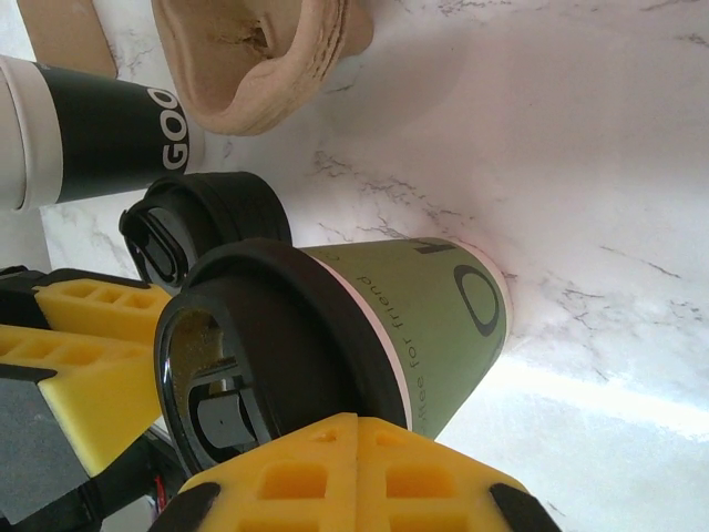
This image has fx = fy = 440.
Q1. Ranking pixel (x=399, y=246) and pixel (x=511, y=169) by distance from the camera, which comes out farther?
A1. pixel (x=511, y=169)

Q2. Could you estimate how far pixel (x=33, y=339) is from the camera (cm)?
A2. 13.4

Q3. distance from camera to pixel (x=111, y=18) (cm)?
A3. 35.7

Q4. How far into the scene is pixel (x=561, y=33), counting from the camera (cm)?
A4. 15.1

